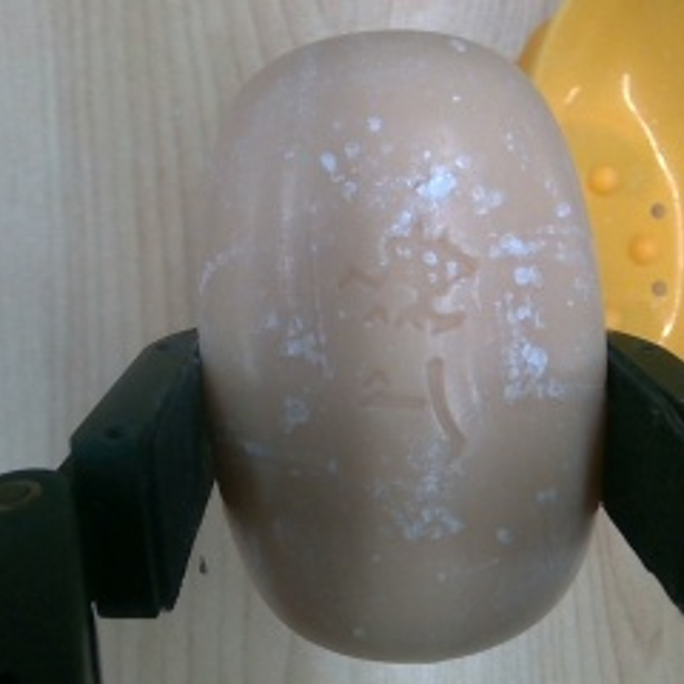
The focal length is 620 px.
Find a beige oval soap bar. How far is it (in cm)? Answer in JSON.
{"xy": [403, 346], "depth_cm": 7.3}
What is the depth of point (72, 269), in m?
0.18
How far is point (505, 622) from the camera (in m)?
0.08
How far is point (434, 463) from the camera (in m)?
0.07
